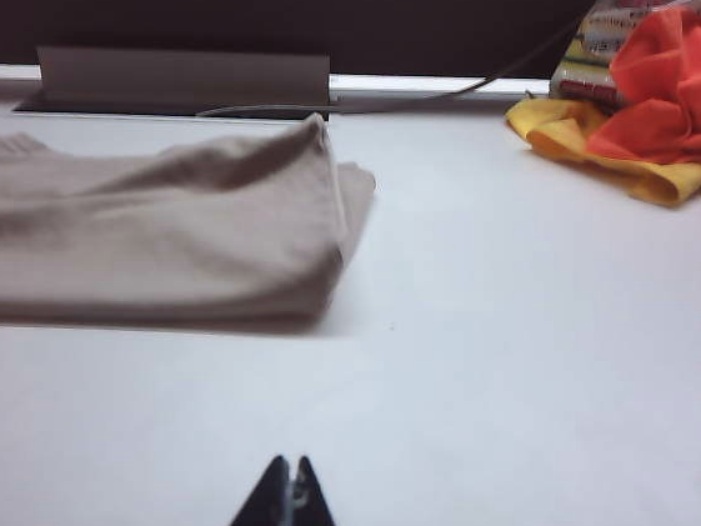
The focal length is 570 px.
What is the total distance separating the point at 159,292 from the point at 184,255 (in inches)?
1.67

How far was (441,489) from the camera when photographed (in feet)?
0.848

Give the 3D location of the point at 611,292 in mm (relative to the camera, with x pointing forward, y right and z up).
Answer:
(397, 180, -21)

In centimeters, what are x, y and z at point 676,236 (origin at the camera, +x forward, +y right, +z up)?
(47.3, 26.8, 2.2)

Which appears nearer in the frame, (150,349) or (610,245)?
(150,349)

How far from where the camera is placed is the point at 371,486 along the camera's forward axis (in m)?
0.258

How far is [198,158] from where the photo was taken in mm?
461

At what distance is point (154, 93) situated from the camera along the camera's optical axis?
728mm

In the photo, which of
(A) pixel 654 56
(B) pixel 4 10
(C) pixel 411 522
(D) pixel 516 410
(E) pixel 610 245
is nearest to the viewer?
(C) pixel 411 522

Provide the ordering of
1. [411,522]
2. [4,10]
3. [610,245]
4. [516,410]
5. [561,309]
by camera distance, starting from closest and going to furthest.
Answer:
1. [411,522]
2. [516,410]
3. [561,309]
4. [610,245]
5. [4,10]

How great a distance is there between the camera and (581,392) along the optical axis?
0.314 meters

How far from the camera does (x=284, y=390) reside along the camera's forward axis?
304 millimetres

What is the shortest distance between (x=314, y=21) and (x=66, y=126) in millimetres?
323

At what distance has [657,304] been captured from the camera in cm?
39.0

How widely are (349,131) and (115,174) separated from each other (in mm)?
265

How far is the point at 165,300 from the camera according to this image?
35.2 cm

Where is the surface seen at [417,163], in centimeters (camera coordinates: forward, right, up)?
(58.2, 6.9, 10.3)

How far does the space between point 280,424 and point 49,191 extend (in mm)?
327

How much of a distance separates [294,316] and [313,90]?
0.455 meters

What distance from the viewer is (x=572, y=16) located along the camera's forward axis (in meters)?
0.732

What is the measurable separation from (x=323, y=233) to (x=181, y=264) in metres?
0.105

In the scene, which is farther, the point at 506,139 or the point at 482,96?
the point at 482,96
